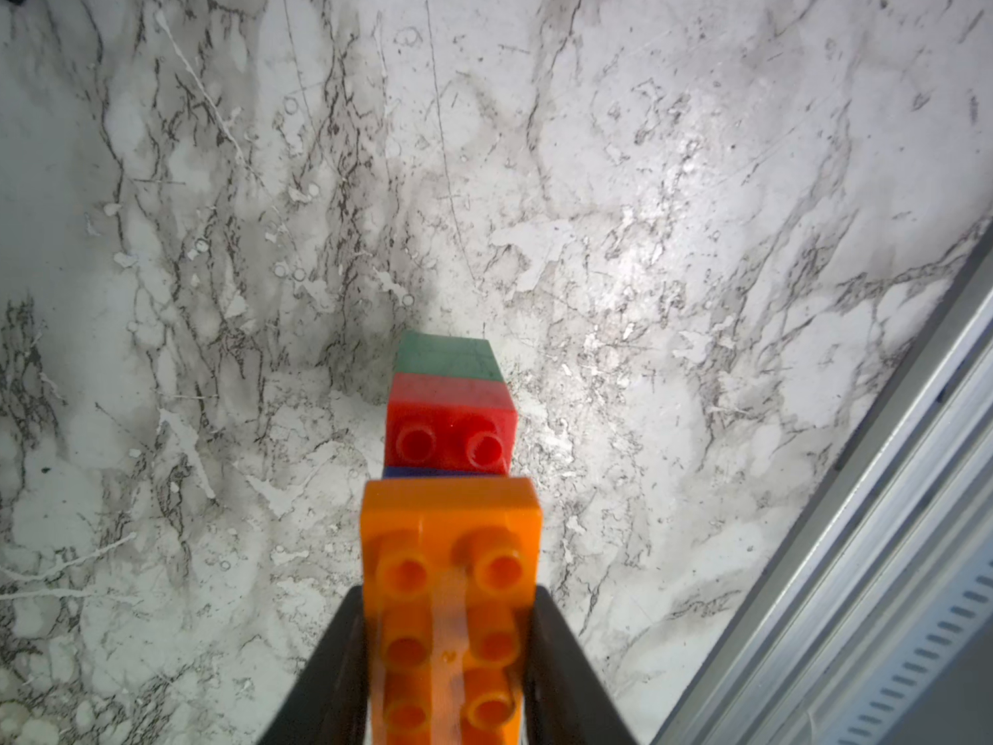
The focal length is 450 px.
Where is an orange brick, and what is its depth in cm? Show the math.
Position in the image: (450, 535)
Endpoints: (364, 610), (530, 610)
Apparent size = 530 - 364 = 166 px
Physical size: about 3.0 cm
Distance from the camera = focal length * physical size / apparent size = 450 * 3.0 / 166 = 8.1 cm
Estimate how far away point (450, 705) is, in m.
0.08
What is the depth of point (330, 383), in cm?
19.6
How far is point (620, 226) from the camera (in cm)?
18.3
